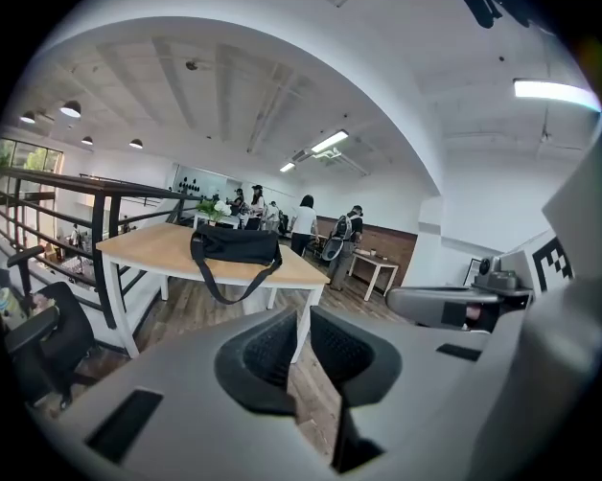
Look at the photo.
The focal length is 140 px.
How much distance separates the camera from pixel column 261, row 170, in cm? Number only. 555.3
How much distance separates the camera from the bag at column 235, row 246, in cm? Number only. 70.7
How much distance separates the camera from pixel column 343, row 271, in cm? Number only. 251.6
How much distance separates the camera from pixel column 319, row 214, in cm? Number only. 510.6
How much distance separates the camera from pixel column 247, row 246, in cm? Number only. 73.7
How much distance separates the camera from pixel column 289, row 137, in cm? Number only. 378.9
